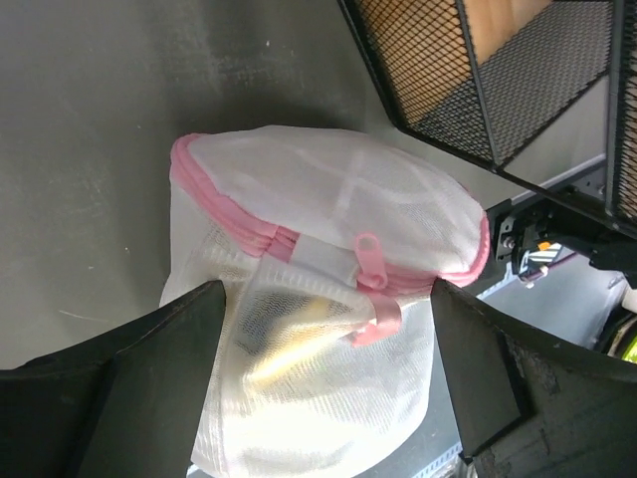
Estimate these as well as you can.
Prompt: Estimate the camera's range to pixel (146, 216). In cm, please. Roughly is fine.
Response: Depth: 22 centimeters.

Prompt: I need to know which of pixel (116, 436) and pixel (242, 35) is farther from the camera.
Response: Pixel (242, 35) is the more distant one.

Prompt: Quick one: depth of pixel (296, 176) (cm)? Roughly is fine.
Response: Looks like 15 centimeters.

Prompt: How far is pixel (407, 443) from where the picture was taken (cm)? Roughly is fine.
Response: 56 centimeters, roughly.

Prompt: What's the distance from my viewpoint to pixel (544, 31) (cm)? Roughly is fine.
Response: Roughly 27 centimeters.

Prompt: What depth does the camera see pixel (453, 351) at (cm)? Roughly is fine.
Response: Depth: 12 centimeters.

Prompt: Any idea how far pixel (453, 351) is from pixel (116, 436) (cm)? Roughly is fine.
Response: Roughly 9 centimeters in a straight line.

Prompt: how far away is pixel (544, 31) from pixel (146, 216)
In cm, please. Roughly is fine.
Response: Estimated: 29 centimeters.

